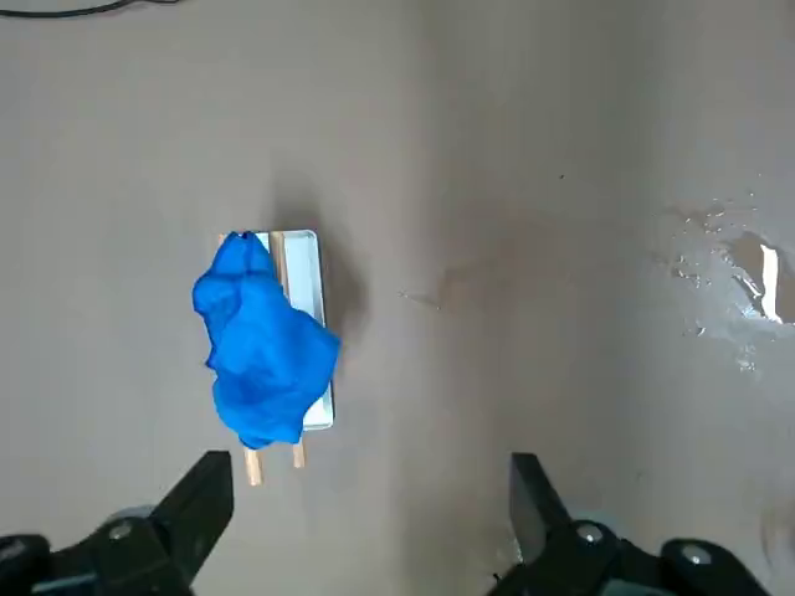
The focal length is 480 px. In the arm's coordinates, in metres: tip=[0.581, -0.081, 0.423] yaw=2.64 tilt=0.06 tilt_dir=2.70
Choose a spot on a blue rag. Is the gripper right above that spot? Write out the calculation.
Blue rag: at (271, 359)
Going straight down, the gripper lands at: (378, 303)
Offset right in the picture ≈ -0.093 m
Offset up in the picture ≈ -0.030 m
Picture right, in the arm's axes = (cos(yaw), sin(yaw)) = (cos(2.64), sin(2.64)) = (-0.877, 0.481)
Picture up, in the arm's axes = (-sin(yaw), cos(yaw)) = (-0.481, -0.877)
Move = offset right * picture right + offset up * picture up = -0.093 * (-0.877, 0.481) + (-0.030) * (-0.481, -0.877) = (0.096, -0.018) m
Goal = tip + move = (0.581, -0.081) + (0.096, -0.018) = (0.677, -0.099) m
Length of the move = sqrt(0.096^2 + (-0.018)^2) = 0.098 m
Lined up (within 0.02 m)? 0.098 >= 0.02, so no
